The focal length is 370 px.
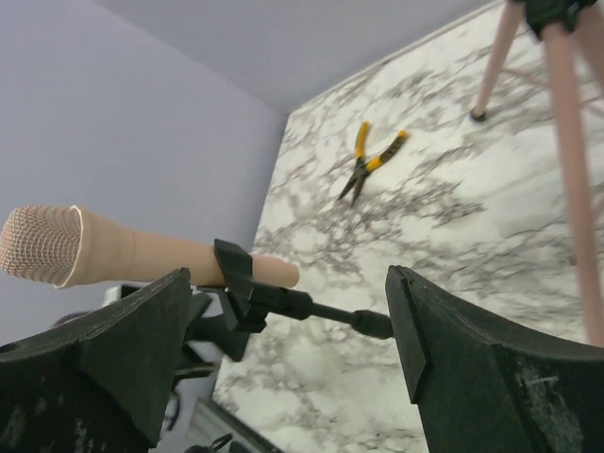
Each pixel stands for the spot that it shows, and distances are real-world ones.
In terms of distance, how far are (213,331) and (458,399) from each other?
40.3cm

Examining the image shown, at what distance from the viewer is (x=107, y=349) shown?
0.087 metres

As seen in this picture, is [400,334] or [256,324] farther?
[256,324]

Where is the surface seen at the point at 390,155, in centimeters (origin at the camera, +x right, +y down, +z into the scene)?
(13.9, -12.0, 60.1)

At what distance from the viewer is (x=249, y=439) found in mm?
638

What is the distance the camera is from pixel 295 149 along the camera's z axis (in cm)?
87.2

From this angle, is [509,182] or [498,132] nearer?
[509,182]

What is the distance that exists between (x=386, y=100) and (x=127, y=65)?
0.552 metres

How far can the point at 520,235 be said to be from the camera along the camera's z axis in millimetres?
402

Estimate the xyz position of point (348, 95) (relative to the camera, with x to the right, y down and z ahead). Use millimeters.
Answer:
(92, -279, 773)

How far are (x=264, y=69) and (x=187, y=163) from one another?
28.2 cm

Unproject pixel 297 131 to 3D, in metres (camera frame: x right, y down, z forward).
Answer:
(-0.017, -0.235, 0.894)

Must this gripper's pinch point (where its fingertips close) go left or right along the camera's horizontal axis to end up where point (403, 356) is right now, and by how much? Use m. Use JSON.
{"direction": "right", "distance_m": 0.042}

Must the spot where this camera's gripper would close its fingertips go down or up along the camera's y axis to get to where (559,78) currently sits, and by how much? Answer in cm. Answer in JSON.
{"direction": "up", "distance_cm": 10.0}

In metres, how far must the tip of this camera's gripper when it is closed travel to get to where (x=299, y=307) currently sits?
0.146

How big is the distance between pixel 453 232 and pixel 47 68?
783 mm

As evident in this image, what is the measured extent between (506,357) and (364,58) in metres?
0.775

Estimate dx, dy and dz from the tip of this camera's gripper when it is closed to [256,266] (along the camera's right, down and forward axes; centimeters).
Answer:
(-3.4, 1.1, 15.8)

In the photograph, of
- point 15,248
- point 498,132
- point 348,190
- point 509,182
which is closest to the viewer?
point 15,248

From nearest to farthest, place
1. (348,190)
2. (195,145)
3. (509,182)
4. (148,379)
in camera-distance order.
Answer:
(148,379) → (509,182) → (348,190) → (195,145)

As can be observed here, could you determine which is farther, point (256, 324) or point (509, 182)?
point (509, 182)

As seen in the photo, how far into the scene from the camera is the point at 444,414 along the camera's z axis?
3.78 inches

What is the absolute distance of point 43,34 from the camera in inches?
27.54

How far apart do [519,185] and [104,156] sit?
73.7cm

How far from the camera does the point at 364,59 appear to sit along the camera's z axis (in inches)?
29.36

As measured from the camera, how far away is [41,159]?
0.682m

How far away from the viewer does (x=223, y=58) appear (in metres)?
0.847
